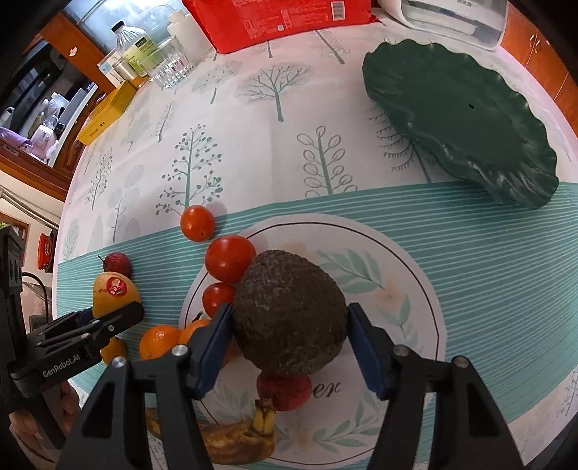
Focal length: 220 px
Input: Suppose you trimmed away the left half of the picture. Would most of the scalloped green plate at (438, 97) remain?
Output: yes
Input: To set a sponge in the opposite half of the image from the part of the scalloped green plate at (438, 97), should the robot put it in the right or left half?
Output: left
